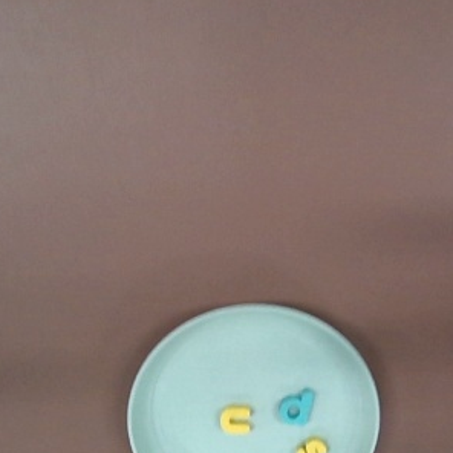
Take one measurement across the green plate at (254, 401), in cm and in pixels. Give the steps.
Real size ≈ 19.7 cm
Edges: (129, 417), (378, 417)
Size in pixels = 378 - 129 = 249 px
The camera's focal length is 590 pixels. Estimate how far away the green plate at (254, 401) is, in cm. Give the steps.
Distance = focal length × real size / size in pixels = 590 × 19.7 / 249 = 46.7 cm
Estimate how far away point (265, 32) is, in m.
0.411
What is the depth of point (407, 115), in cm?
43.3
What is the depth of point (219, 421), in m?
0.487
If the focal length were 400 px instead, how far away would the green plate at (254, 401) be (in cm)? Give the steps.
Distance = focal length × real size / size in pixels = 400 × 19.7 / 249 = 31.6 cm
